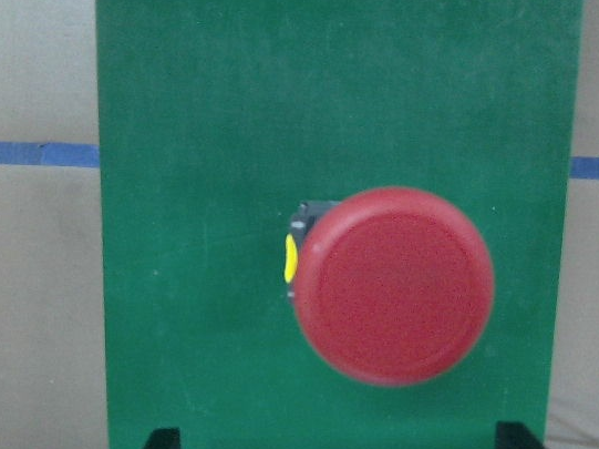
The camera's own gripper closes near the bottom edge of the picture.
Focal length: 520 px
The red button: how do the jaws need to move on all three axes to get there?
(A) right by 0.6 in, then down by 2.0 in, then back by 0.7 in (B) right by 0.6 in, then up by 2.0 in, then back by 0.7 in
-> B
